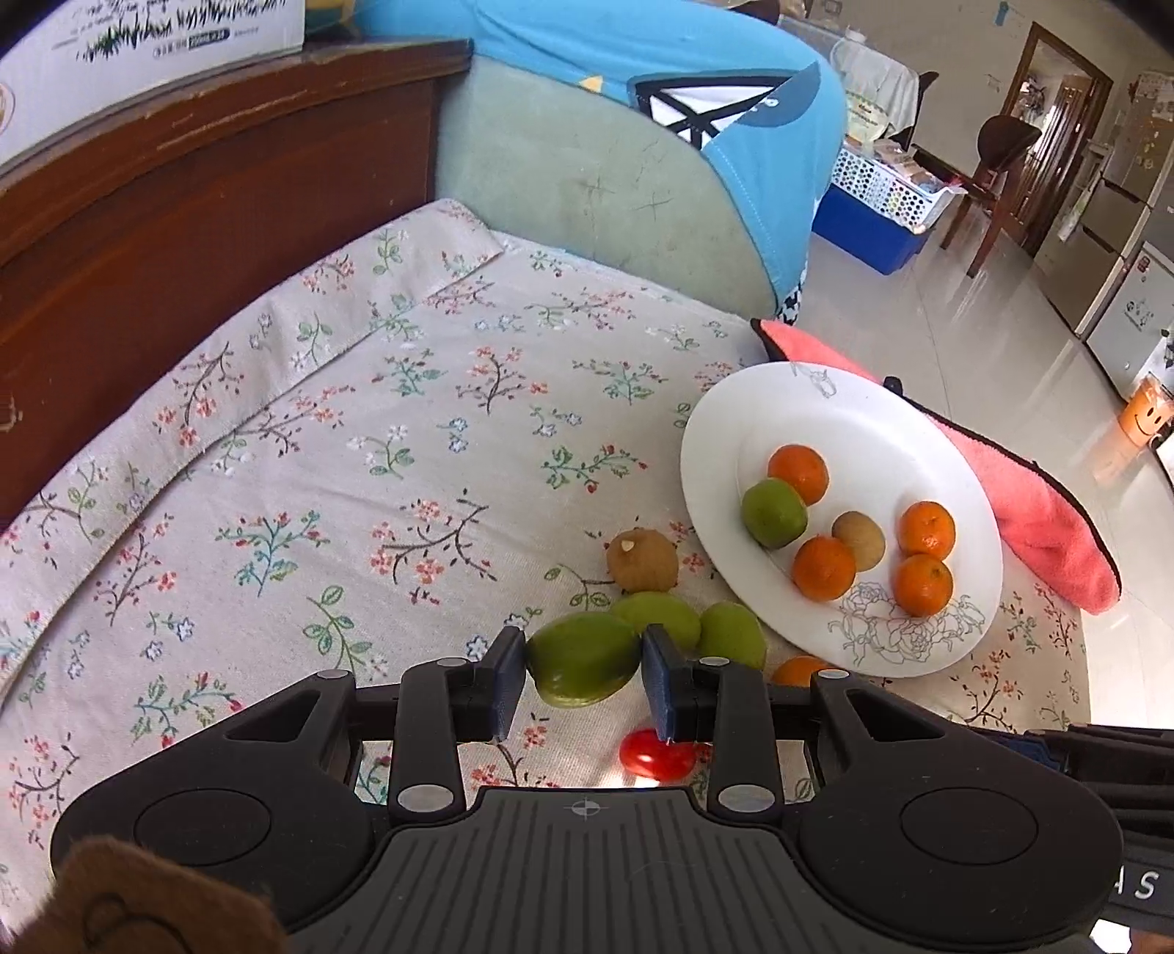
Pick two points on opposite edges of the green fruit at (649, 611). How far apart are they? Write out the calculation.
Physical size ≈ 3.4 cm
Edge pixels: (620, 599), (700, 632)
Size in pixels = sqrt((700 - 620)^2 + (632 - 599)^2) = 87 px
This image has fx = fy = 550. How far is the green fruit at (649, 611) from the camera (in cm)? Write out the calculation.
Distance from the camera = focal length * physical size / size in pixels = 550 * 3.4 / 87 = 21.5 cm
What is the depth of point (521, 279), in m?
0.393
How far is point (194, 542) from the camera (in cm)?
20.9
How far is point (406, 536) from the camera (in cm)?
23.1
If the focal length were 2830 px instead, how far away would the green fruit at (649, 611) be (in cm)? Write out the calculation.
Distance from the camera = focal length * physical size / size in pixels = 2830 * 3.4 / 87 = 110.6 cm
